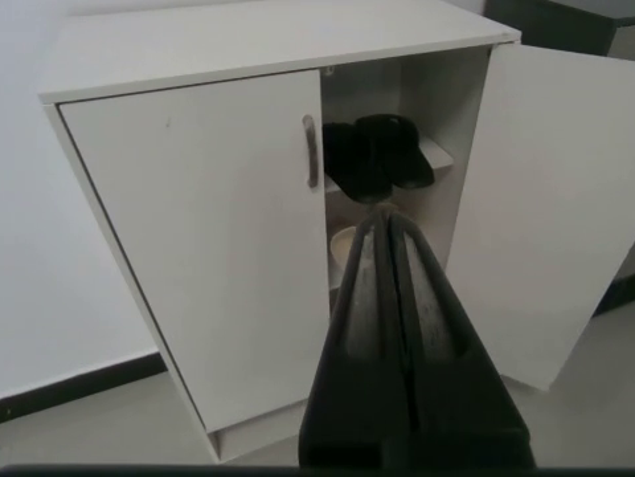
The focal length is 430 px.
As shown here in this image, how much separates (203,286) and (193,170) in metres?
0.173

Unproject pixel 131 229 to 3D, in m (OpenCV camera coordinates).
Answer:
(-0.201, -0.009, 0.490)

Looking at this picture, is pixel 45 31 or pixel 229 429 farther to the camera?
pixel 229 429

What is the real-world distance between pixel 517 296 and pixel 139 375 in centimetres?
86.3

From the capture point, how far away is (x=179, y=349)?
24.99 inches

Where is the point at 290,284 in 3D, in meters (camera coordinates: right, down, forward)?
(-0.038, 0.065, 0.635)

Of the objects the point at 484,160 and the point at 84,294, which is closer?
the point at 484,160

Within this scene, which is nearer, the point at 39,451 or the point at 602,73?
the point at 602,73

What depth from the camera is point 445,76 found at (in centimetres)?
65.5

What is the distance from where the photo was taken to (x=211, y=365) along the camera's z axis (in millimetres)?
688

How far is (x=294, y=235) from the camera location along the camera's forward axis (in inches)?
22.76

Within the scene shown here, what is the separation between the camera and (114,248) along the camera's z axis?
19.32 inches

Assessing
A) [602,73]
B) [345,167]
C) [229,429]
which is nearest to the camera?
[602,73]

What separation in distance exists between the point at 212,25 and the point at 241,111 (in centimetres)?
14.7

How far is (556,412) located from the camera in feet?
3.147

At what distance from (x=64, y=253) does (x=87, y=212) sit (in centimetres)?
9.9

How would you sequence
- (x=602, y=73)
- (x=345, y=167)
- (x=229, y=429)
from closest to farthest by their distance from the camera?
(x=602, y=73) → (x=345, y=167) → (x=229, y=429)

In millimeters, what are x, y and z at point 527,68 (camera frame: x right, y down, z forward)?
(252, -205, 507)

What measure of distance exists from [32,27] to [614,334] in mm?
1371

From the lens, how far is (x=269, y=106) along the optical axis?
1.499 feet

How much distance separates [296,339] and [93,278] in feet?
1.404

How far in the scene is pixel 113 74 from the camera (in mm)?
409

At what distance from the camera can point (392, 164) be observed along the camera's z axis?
654mm
